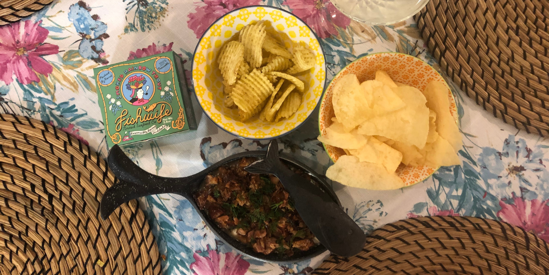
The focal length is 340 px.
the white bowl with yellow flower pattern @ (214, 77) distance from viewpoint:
399 mm
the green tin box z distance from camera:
404 mm
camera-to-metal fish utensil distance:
375 mm
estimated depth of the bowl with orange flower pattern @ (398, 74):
395 mm
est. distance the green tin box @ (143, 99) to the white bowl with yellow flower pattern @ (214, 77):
87 mm
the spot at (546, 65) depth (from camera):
401 mm
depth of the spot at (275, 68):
379 mm
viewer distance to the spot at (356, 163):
368 mm
